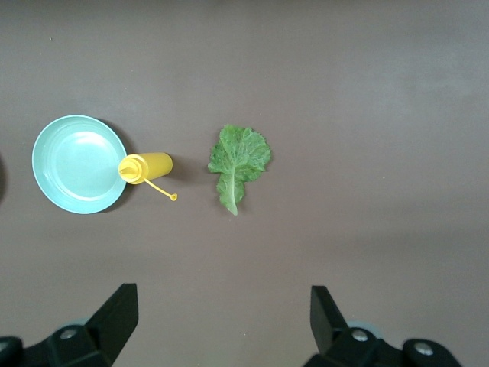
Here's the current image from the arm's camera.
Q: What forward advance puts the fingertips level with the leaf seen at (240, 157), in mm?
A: 422
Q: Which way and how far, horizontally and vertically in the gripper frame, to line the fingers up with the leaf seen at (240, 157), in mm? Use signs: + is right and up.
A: 3, 65
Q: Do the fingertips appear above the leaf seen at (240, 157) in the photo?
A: no
